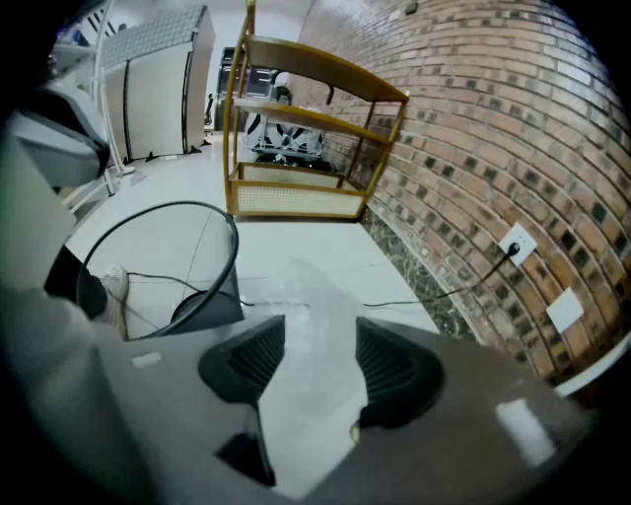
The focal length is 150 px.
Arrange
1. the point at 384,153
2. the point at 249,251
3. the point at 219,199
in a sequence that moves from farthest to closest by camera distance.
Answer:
1. the point at 219,199
2. the point at 384,153
3. the point at 249,251

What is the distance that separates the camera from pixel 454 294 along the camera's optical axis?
393 mm

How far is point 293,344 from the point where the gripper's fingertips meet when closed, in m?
0.285

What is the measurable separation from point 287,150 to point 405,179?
105.4 centimetres

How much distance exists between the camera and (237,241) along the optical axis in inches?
6.54

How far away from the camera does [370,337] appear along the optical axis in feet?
0.260

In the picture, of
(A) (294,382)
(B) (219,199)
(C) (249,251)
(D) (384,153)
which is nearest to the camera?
(A) (294,382)

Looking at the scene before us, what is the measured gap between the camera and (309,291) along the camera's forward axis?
0.442m

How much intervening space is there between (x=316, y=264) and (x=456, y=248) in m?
0.490

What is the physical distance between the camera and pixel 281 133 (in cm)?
106.6

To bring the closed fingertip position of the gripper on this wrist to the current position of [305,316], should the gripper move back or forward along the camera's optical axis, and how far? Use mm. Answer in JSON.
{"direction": "forward", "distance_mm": 276}

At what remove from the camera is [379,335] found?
0.232 ft

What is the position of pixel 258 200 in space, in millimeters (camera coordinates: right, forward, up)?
(-232, 550, 182)

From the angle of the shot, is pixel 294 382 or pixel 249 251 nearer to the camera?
pixel 294 382

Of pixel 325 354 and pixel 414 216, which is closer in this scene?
pixel 325 354

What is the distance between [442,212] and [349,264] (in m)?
0.395

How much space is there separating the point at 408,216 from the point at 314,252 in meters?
0.423

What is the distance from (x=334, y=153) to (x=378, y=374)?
1308 millimetres

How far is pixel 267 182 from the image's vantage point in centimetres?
51.4

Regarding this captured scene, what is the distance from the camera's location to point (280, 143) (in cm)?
112.1

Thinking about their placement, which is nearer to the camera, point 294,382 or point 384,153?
point 294,382

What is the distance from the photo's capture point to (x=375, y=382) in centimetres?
7.0

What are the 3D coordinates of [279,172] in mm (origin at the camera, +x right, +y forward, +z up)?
(-208, 748, 407)

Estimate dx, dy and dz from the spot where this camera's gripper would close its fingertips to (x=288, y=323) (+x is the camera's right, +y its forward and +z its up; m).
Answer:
(-0.069, 0.251, -0.143)

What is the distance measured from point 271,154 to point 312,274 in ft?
3.518

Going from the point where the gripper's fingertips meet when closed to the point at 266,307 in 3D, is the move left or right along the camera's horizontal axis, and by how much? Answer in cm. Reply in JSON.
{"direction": "left", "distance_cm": 13.0}

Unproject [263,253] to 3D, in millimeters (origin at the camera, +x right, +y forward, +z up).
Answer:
(-189, 504, -24)
